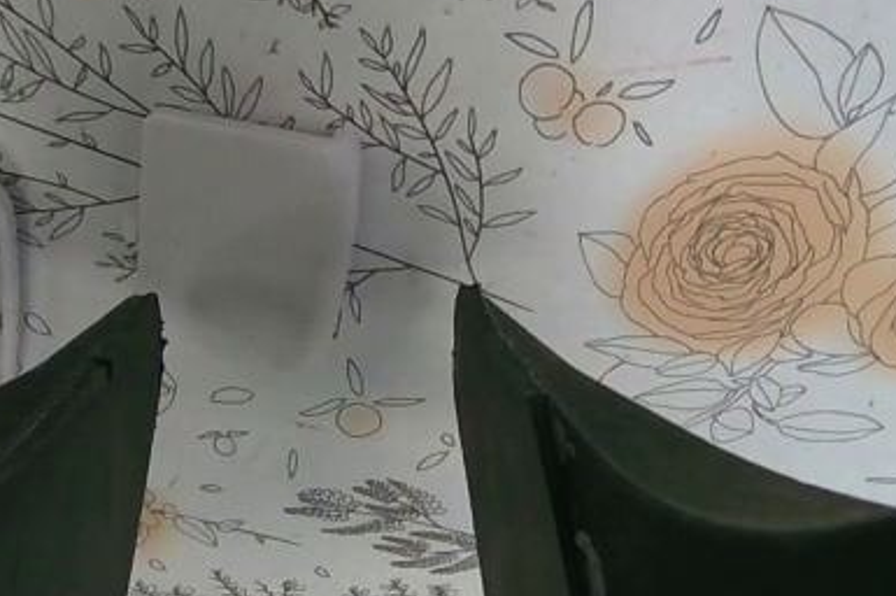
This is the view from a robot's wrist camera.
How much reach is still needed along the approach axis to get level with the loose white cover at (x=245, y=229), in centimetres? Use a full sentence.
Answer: Ignoring sideways offset, the loose white cover at (x=245, y=229) is ahead of the fingertips along the gripper's axis by 1.6 centimeters.
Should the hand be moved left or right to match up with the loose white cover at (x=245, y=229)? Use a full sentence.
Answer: Relative to my fingers, the loose white cover at (x=245, y=229) is on my left.
